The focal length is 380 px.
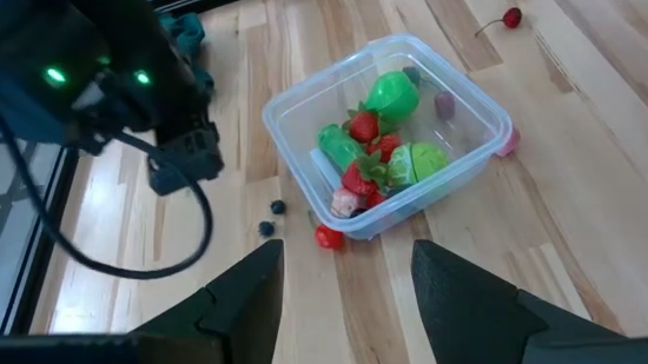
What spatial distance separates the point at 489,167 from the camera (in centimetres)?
34.8

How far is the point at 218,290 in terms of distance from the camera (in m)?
0.072

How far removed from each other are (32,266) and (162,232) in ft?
0.487

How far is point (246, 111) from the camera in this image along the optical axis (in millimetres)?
469

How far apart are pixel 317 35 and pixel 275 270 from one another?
480mm

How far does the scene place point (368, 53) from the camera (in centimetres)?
37.3

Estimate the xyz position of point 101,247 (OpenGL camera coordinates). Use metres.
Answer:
(-0.241, -0.072, -0.407)

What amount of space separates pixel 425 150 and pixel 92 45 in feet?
0.821

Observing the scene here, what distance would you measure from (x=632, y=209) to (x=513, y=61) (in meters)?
0.189

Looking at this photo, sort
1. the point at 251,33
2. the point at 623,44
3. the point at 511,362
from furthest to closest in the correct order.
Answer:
the point at 251,33 → the point at 623,44 → the point at 511,362

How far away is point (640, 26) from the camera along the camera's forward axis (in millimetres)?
393

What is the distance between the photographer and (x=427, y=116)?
39.5 cm

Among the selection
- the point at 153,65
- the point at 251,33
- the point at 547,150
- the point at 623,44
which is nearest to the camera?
the point at 153,65

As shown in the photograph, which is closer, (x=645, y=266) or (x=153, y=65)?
(x=153, y=65)

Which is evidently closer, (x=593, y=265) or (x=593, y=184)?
(x=593, y=265)

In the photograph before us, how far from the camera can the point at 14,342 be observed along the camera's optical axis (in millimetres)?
34

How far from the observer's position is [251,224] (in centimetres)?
37.9

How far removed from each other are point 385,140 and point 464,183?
81mm

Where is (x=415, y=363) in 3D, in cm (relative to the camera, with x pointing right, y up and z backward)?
(6.7, -13.4, -27.8)

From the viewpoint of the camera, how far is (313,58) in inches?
19.36

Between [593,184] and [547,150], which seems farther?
[547,150]

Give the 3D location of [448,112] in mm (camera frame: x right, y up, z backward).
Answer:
(120, 67, -371)

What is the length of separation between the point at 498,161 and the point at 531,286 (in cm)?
11.6
